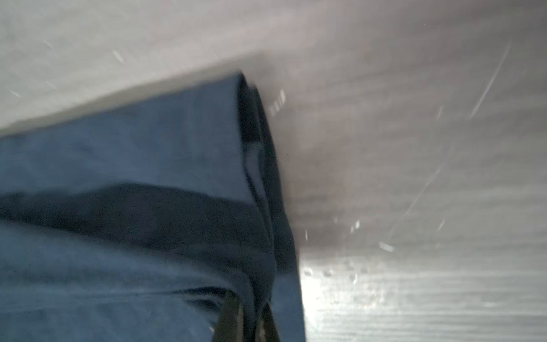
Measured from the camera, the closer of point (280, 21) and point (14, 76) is point (280, 21).
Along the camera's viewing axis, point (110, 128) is 0.124 m out.
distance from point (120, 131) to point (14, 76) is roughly 0.103 m
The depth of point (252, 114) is 0.114 m.
